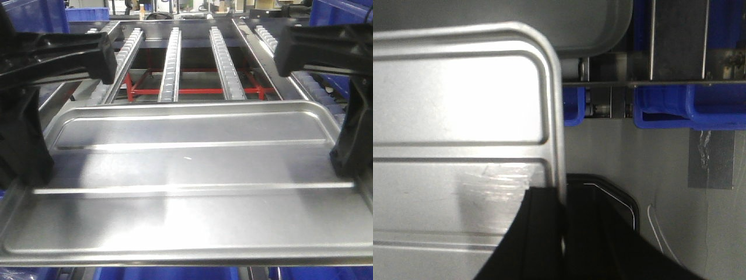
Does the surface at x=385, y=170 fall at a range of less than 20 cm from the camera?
yes
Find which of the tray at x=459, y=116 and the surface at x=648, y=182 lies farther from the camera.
the surface at x=648, y=182
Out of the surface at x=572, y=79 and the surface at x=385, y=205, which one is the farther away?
the surface at x=572, y=79
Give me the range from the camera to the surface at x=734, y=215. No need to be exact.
88 cm
